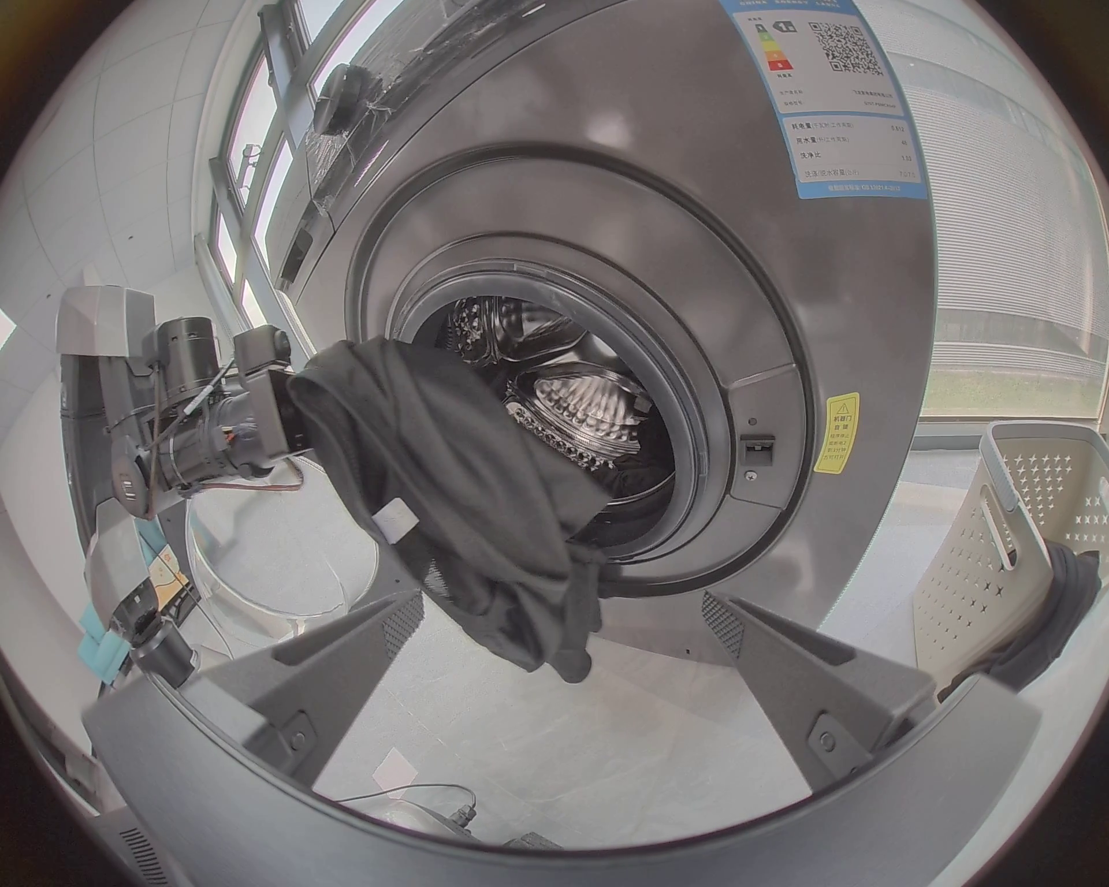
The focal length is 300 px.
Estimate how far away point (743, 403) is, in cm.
15.7
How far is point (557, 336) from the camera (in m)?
0.525
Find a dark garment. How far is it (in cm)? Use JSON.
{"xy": [402, 420], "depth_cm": 16.6}
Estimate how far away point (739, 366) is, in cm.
14.6
